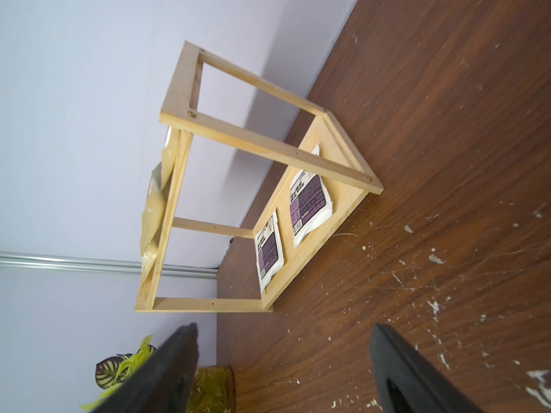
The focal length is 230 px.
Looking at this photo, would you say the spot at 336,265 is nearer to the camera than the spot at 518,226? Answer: no
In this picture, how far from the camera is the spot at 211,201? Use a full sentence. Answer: The spot at 211,201 has a depth from the camera of 26.8 inches.
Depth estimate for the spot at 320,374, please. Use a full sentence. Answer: The spot at 320,374 lies at roughly 12.0 inches from the camera.
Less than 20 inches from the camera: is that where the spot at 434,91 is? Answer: yes
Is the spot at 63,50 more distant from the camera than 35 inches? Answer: no
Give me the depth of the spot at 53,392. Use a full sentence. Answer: From where the picture was taken, the spot at 53,392 is about 23.0 inches away.
